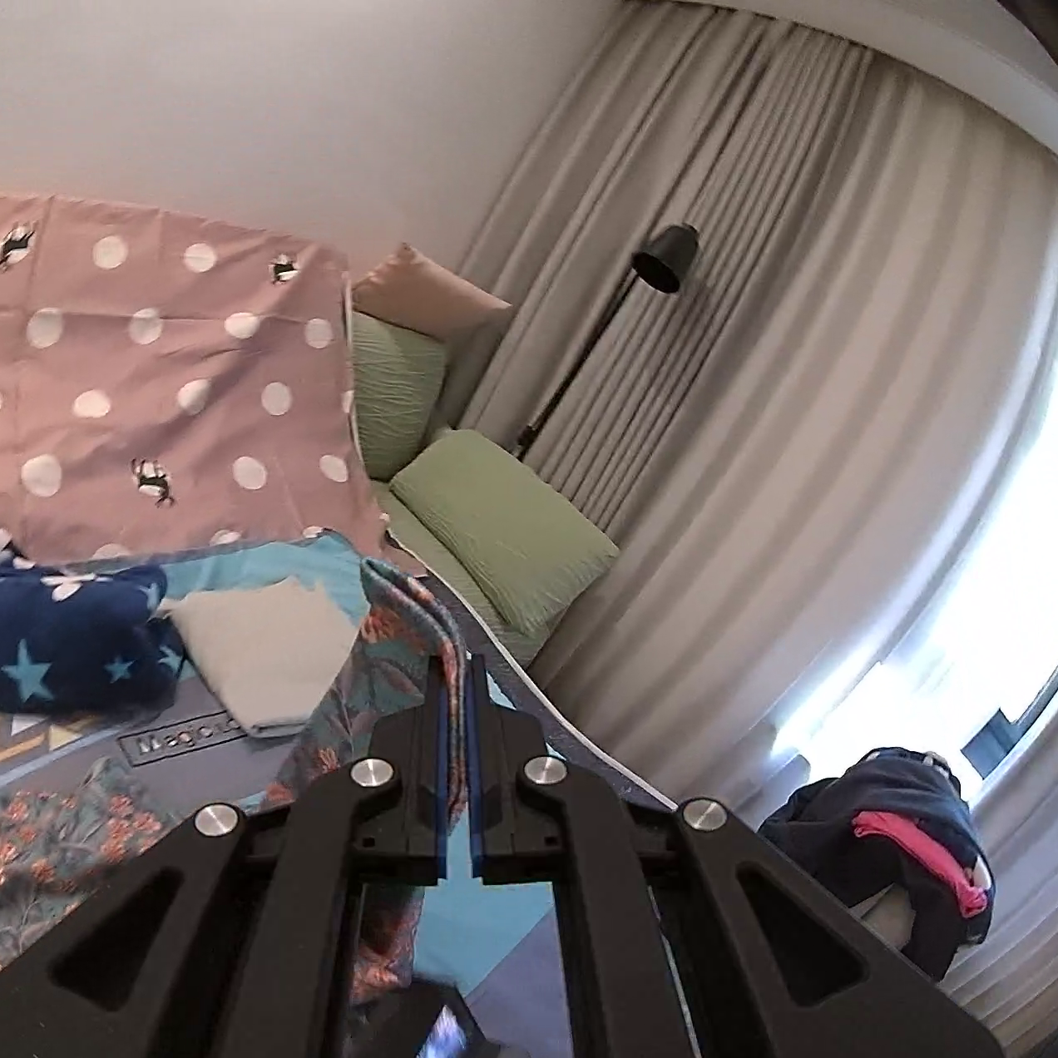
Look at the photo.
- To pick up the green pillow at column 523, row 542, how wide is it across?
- 277 millimeters
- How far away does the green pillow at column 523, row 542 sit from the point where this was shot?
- 1119 millimeters
